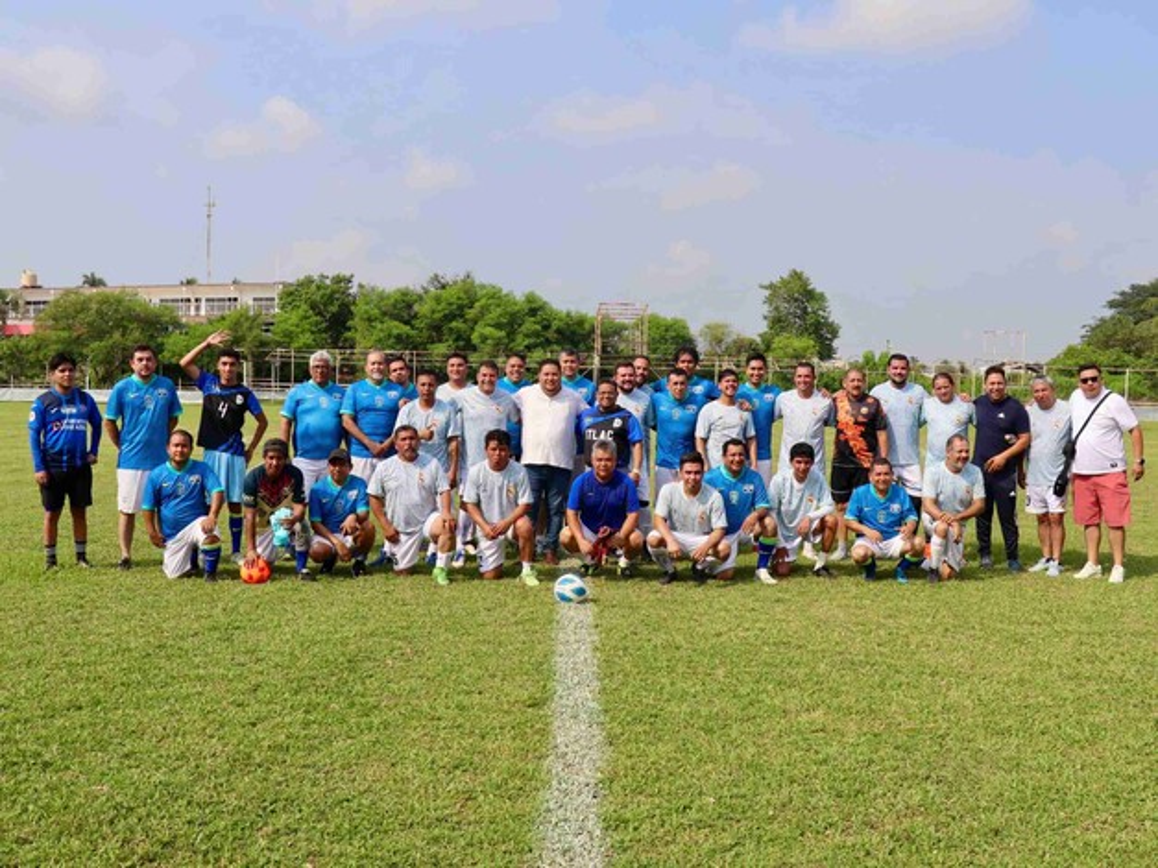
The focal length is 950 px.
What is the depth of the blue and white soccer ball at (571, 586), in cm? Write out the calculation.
Edges: (553, 590), (588, 590)
True size ≈ 23.7 cm
Size in pixels = 588 - 553 = 35 px
Depth = focal length * true size / size in pixels = 950 * 23.7 / 35 = 643.3 cm
